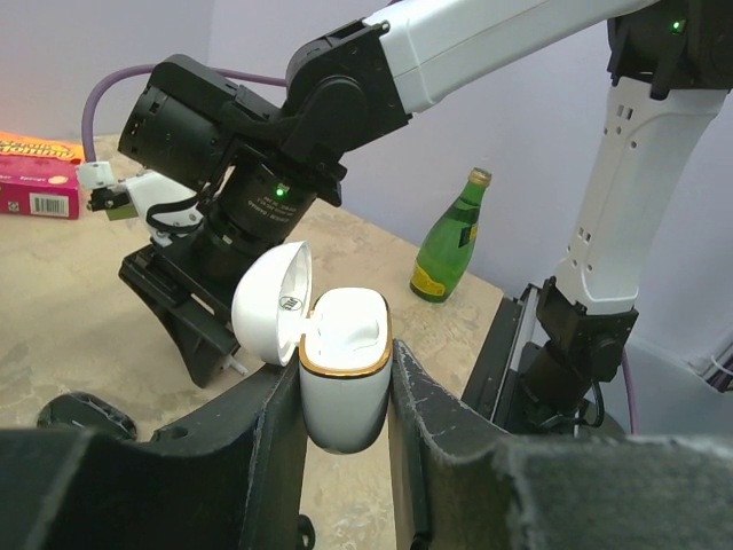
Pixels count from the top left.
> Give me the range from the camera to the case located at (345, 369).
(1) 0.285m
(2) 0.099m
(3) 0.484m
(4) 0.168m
2
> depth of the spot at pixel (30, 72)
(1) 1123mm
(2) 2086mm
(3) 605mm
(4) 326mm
3
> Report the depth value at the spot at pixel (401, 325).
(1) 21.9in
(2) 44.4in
1
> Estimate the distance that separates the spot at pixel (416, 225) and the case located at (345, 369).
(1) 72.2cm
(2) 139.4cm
1
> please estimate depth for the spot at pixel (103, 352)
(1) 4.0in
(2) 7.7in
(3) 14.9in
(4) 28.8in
3
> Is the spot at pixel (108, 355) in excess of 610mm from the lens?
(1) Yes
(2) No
2
